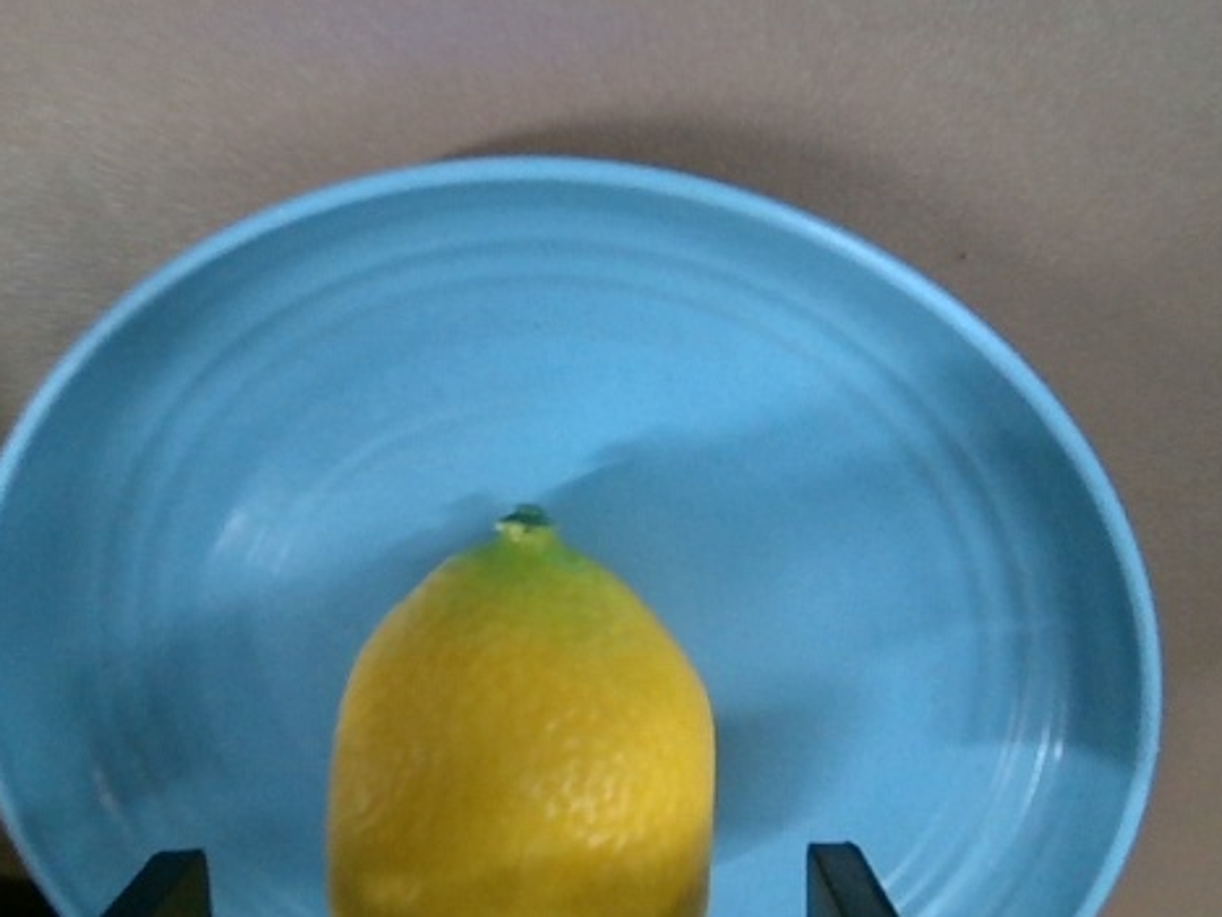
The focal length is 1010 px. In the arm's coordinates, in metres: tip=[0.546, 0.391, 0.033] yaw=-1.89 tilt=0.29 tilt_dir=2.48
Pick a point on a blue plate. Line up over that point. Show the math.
Blue plate: at (912, 542)
Going straight down, the gripper lands at: (511, 860)
Error right in the picture: about 0.063 m
Error up in the picture: about 0.048 m
Picture right, in the arm's axes = (cos(yaw), sin(yaw)) = (cos(-1.89), sin(-1.89)) = (-0.314, -0.949)
Picture up, in the arm's axes = (-sin(yaw), cos(yaw)) = (0.949, -0.314)
Move = error right * picture right + error up * picture up = 0.063 * (-0.314, -0.949) + 0.048 * (0.949, -0.314) = (0.026, -0.075) m
Target = tip + move = (0.546, 0.391) + (0.026, -0.075) = (0.572, 0.316) m
Length of the move = sqrt(0.026^2 + (-0.075)^2) = 0.079 m
Lined up to begin with (within 0.02 m)? 0.079 >= 0.02, so no
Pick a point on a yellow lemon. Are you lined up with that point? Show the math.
Yellow lemon: at (520, 808)
Going straight down, the gripper lands at: (511, 860)
Error right in the picture: about 0.006 m
Error up in the picture: about 0.027 m
Picture right, in the arm's axes = (cos(yaw), sin(yaw)) = (cos(-1.89), sin(-1.89)) = (-0.314, -0.949)
Picture up, in the arm's axes = (-sin(yaw), cos(yaw)) = (0.949, -0.314)
Move = error right * picture right + error up * picture up = 0.006 * (-0.314, -0.949) + 0.027 * (0.949, -0.314) = (0.024, -0.014) m
Target = tip + move = (0.546, 0.391) + (0.024, -0.014) = (0.570, 0.377) m
Length of the move = sqrt(0.024^2 + (-0.014)^2) = 0.028 m
Lined up (within 0.02 m)? 0.028 >= 0.02, so no
